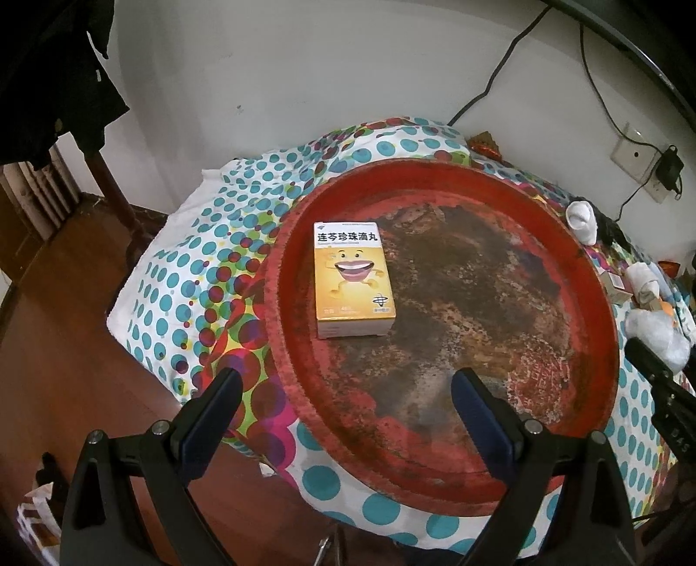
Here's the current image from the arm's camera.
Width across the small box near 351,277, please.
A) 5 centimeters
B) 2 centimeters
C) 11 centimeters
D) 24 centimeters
A

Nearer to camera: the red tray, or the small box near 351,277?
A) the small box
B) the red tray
A

